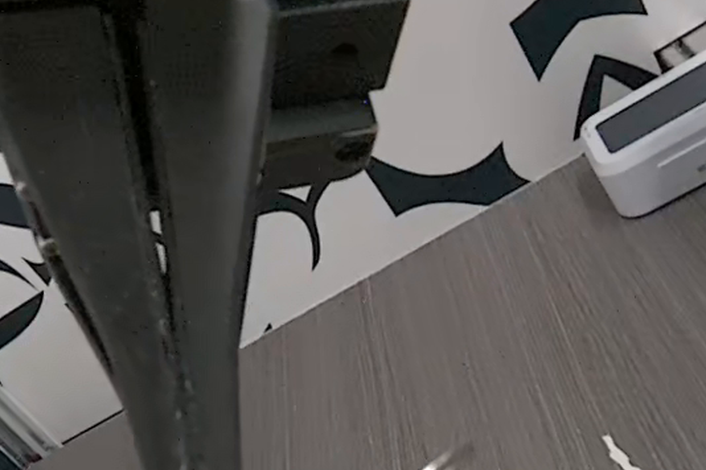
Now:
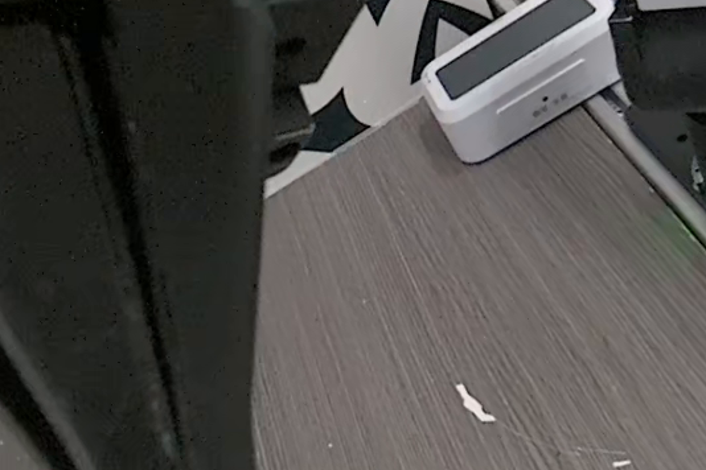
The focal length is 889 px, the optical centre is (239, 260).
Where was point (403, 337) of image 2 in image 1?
[551, 386]
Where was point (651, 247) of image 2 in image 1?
out of view
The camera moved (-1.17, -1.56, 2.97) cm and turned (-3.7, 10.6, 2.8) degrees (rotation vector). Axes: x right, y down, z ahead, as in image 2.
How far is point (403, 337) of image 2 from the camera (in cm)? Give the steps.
Same point in image 1: (551, 386)
Lens distortion: small, but non-square pixels can throw off triangulation
Depth by eye: about 57.4 cm
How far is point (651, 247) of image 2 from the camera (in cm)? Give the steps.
Same point in image 1: out of view, so can't triangulate
Depth by eye: about 51.6 cm
